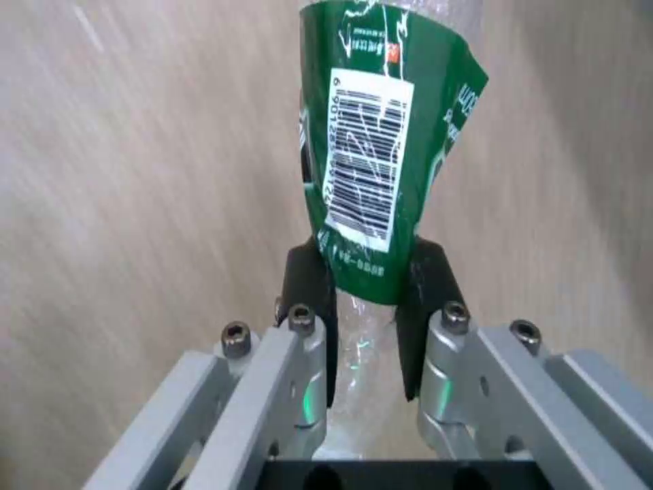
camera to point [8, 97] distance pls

34 centimetres

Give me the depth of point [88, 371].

28 centimetres

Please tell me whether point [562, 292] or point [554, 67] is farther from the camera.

Point [554, 67]

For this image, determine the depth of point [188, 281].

29 centimetres

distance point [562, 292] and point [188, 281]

33 centimetres

